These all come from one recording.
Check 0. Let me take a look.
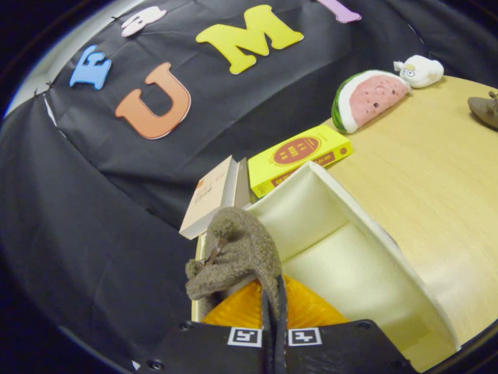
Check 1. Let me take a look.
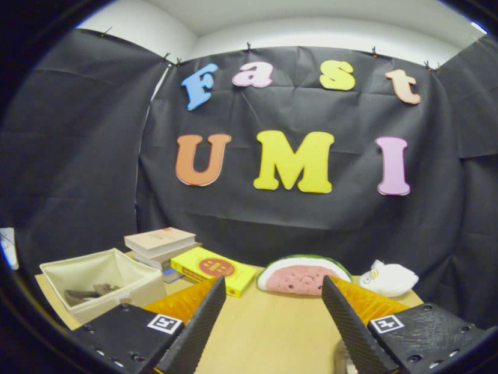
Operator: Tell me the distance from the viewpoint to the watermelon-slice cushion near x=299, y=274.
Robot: Approx. 507 millimetres.
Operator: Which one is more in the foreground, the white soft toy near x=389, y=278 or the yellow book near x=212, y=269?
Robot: The white soft toy.
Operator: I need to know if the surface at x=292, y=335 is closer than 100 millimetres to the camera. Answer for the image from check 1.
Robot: No.
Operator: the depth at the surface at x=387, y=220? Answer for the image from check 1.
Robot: Approx. 688 millimetres.
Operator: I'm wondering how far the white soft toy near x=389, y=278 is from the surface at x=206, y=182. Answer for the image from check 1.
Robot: Approx. 925 millimetres.
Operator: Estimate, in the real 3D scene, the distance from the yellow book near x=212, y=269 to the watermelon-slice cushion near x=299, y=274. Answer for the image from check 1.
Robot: Approx. 281 millimetres.
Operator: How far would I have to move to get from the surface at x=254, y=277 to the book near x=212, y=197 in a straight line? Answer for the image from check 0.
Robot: Approx. 401 millimetres.
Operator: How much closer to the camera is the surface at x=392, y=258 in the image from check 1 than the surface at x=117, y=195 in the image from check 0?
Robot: 131 millimetres.
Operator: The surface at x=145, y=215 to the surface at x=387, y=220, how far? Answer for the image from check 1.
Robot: Approx. 1354 millimetres.
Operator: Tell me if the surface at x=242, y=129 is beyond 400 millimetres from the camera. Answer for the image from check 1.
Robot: Yes.
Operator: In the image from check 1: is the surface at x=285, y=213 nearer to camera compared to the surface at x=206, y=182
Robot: Yes.
